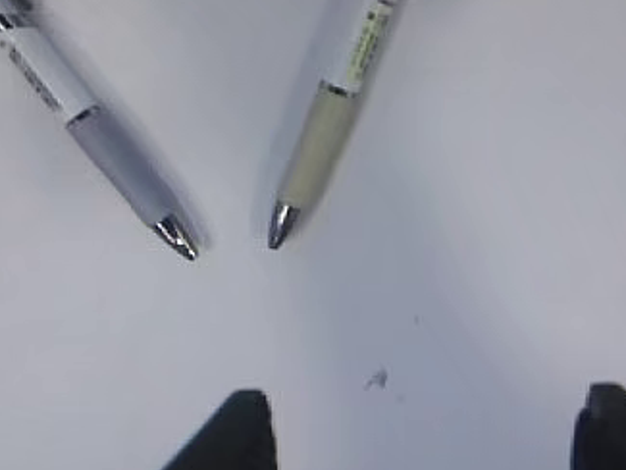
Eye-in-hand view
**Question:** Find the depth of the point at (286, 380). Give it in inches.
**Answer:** 12.4 in

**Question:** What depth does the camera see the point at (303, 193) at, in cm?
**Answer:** 29.1 cm

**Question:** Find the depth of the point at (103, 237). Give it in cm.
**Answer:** 31.6 cm

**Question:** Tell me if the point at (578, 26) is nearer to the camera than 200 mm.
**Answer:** nope

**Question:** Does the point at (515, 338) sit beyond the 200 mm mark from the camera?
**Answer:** yep

